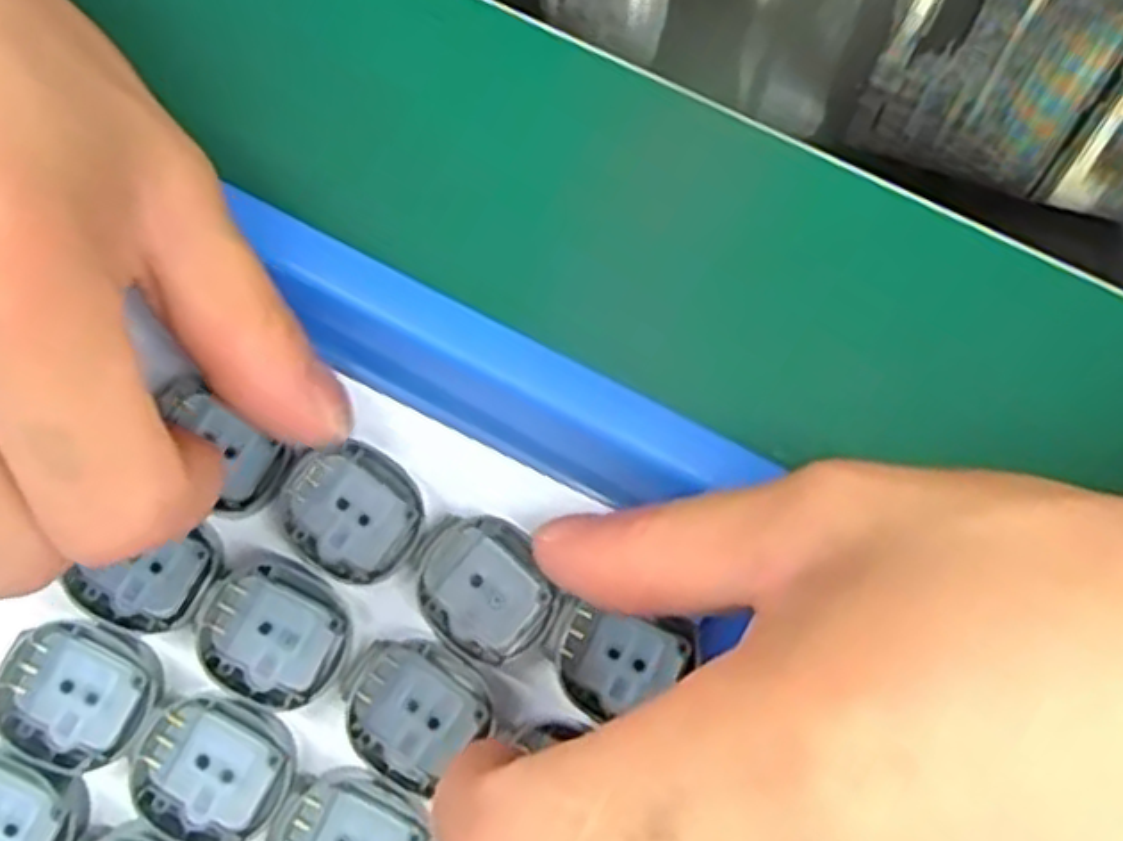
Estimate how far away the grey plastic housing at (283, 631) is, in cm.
20.2
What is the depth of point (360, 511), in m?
0.207
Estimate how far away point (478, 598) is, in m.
0.204
